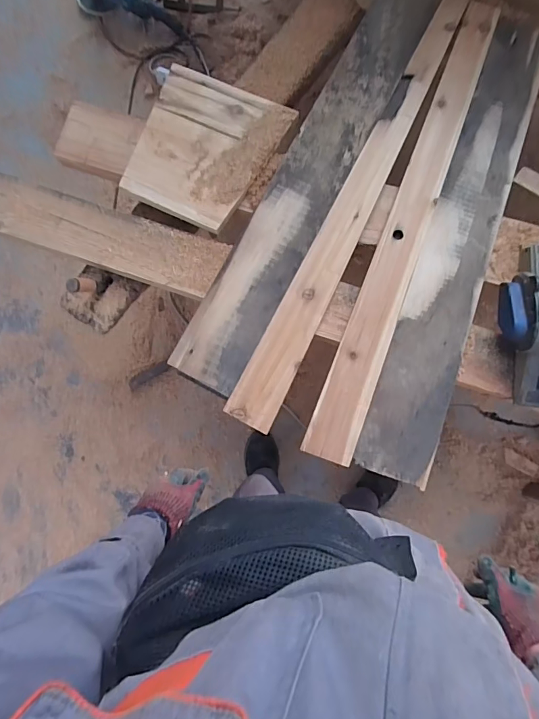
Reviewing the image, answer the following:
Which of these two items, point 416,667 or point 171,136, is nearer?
point 416,667

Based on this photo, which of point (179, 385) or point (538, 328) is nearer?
point (538, 328)

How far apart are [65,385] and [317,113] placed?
1173 millimetres

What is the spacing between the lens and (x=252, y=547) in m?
0.339

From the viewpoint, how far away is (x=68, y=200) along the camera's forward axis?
0.949 meters

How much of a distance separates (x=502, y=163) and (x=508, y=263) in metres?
0.214

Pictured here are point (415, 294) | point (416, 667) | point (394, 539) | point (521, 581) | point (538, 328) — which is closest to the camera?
point (416, 667)

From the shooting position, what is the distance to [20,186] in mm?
951

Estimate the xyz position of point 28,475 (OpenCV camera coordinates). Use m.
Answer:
(-0.831, 0.399, 1.441)

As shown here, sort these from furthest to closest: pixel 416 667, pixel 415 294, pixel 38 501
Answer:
pixel 38 501 → pixel 415 294 → pixel 416 667

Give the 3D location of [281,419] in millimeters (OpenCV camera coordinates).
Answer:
(40, 200, 1402)

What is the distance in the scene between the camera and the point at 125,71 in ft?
5.031

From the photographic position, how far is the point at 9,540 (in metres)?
1.436

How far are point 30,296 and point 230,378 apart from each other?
40.58 inches

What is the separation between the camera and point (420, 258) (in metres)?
0.876

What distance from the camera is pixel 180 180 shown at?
0.918 meters

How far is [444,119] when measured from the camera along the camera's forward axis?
0.909 m

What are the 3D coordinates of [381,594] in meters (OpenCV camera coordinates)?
(0.068, 0.143, 0.255)

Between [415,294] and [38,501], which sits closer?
[415,294]

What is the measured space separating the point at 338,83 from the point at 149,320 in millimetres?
912

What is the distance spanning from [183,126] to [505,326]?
0.811 m

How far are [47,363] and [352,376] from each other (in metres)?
1.139

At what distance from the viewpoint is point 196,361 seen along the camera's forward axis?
0.872 meters
